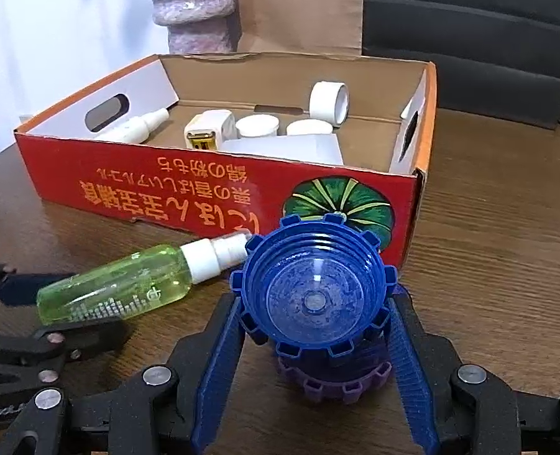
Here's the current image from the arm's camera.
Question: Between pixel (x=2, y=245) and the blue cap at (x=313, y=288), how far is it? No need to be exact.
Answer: ~28 centimetres

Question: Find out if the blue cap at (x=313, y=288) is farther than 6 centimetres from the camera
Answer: Yep.

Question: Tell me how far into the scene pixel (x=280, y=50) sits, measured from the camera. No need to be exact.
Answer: Depth: 50 centimetres.

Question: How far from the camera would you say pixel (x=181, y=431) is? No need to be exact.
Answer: It's 7 centimetres away.

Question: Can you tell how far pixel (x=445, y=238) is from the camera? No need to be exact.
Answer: About 23 centimetres.

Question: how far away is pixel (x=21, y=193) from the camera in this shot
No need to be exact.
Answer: It's roughly 32 centimetres from the lens.

